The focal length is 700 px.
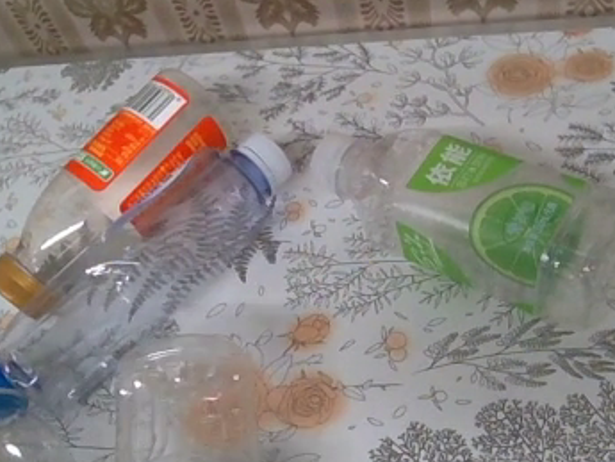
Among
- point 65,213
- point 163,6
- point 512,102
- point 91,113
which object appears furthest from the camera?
point 163,6

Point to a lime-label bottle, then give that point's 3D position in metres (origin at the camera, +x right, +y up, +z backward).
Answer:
(505, 222), at (0.086, 0.004, -0.301)

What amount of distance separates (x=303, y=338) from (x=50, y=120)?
10.97 inches

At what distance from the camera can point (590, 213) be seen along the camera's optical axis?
0.968ft

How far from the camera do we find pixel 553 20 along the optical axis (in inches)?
18.80

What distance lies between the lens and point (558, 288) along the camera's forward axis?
29.7 cm

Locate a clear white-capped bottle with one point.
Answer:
(157, 266)

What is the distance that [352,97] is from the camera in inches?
17.94

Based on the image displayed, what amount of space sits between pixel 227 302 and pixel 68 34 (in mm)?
322

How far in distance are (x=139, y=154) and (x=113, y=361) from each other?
112 mm

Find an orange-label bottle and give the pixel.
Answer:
(113,177)

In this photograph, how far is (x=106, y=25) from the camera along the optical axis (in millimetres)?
568

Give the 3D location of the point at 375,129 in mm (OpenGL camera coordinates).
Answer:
(42, 62, -434)

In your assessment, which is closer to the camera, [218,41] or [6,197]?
[6,197]

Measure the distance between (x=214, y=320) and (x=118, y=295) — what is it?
5.9cm

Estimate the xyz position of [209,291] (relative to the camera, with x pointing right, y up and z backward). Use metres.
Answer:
(-0.054, -0.034, -0.387)

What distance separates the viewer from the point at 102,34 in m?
0.58

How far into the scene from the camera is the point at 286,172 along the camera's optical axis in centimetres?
39.2

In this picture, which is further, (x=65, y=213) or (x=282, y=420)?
(x=65, y=213)

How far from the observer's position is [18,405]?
1.096ft
